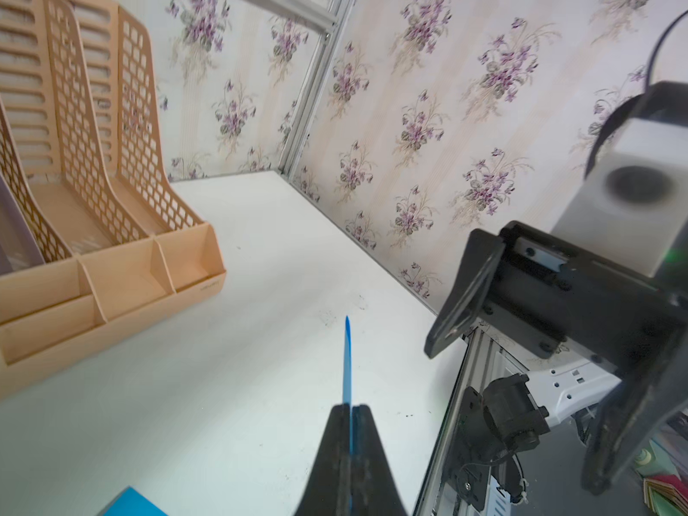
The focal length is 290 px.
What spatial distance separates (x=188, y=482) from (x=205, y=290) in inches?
9.10

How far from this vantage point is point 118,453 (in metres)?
0.311

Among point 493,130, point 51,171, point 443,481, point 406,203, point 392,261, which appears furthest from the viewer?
point 392,261

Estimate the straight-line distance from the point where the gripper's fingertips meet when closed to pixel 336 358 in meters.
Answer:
0.429

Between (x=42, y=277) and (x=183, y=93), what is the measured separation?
1.405 ft

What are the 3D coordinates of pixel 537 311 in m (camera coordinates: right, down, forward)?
(0.130, 0.034, 0.190)

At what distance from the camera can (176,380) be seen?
0.379 m

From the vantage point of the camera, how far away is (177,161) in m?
0.665

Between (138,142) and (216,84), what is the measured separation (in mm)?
221

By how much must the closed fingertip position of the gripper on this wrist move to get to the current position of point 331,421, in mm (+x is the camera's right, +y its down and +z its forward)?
(-7, -5, -11)

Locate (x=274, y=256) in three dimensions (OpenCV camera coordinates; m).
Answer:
(-0.146, -0.002, 0.619)

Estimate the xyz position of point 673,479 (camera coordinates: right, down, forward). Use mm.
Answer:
(711, 448, 601)

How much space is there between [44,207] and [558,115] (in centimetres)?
93.1

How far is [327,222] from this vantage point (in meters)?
0.808

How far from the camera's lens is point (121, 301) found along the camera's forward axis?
393 mm

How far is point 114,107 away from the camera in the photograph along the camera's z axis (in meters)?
0.493

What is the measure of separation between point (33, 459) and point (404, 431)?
17.31 inches

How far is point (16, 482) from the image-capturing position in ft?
0.885

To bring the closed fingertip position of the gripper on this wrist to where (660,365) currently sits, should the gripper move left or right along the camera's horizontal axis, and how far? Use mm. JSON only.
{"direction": "right", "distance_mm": 148}

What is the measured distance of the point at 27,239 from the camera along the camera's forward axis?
319mm

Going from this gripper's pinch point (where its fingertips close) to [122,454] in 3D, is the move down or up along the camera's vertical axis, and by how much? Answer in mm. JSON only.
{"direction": "down", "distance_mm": 142}

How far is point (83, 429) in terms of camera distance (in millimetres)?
312

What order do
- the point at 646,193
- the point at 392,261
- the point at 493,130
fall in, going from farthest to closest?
the point at 392,261 → the point at 493,130 → the point at 646,193

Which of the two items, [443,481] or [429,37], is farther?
[429,37]

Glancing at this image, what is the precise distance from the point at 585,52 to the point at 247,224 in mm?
746

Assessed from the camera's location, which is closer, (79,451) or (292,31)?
(79,451)
